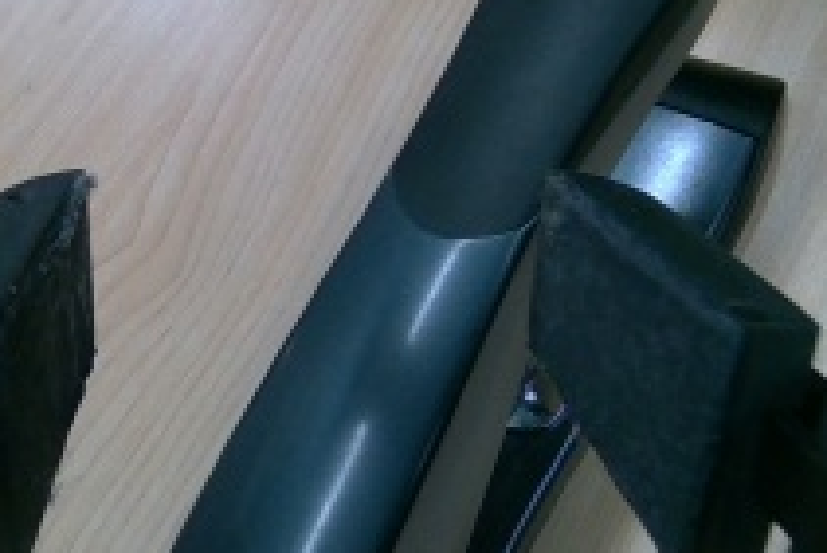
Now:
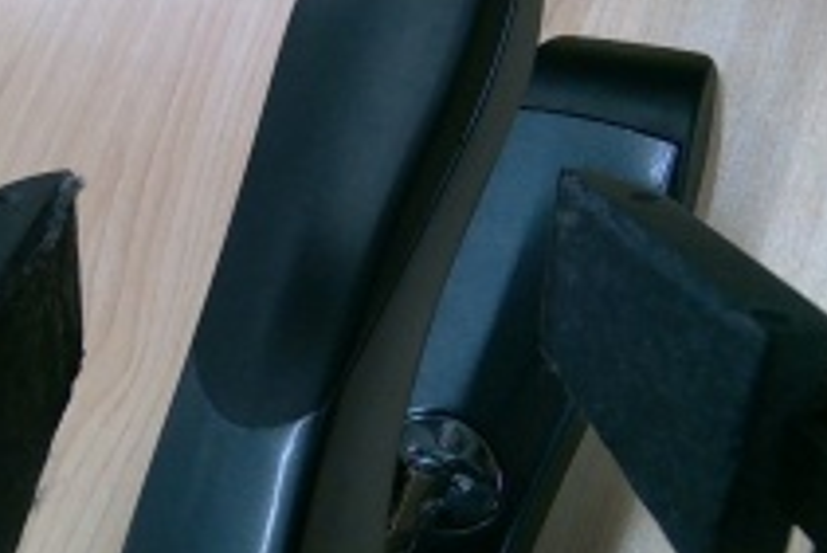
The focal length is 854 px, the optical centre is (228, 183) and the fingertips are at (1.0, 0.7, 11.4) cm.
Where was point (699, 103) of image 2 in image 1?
[775, 113]
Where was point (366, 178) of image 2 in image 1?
[573, 76]
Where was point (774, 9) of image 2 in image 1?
out of view
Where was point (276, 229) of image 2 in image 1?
[483, 108]
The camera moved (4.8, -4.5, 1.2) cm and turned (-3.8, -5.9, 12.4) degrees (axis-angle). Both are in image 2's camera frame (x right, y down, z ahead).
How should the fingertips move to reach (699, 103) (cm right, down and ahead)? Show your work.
Same point in image 1: (775, 113)
Lens distortion: small
With the camera's turn undone = (775, 113) rotated by (3.8, 5.9, -12.4) degrees = (878, -88)
Shift in y = -88 - 103 = -191 px
Pixels from centre = -88 - 183 = -271 px
Depth = (focal length × move down - pixels from centre × move ahead) / shift = (854 × (-4.5) - (-271) × 1.2) / (-191) = (-3843 - (-325.2)) / (-191) = -3517.8 / (-191) = 18.4 cm
Right of the camera = (x - centre x) × depth / focal length = (699 - 228) × 18.4 / 854 = 10.1 cm
Down from the camera = (y - centre y) × depth / focal length = (103 - 183) × 18.4 / 854 = -1.7 cm
Offset = (right, down, depth) - fingertips = (10.1, -1.7, 18.4) - (1.0, 0.7, 11.4) = (9.1, -2.4, 7.0) cm
Between the fingers? no
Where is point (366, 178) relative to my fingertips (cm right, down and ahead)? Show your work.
Same point in image 1: (573, 76)
Lens distortion: small
With the camera's turn undone = (573, 76) rotated by (3.8, 5.9, -12.4) degrees = (645, -75)
Shift in x = 645 - 366 = 279 px
Pixels from centre = 645 - 228 = 417 px
Depth = (focal length × move right - pixels from centre × move ahead) / shift = (854 × 4.8 - 417 × 1.2) / 279 = (4099.2 - 500.4) / 279 = 3598.8 / 279 = 12.9 cm
Right of the camera = (x - centre x) × depth / focal length = (366 - 228) × 12.9 / 854 = 2.1 cm
Down from the camera = (y - centre y) × depth / focal length = (178 - 183) × 12.9 / 854 = -0.1 cm
Offset = (right, down, depth) - fingertips = (2.1, -0.1, 12.9) - (1.0, 0.7, 11.4) = (1.1, -0.8, 1.5) cm
Between the fingers? no
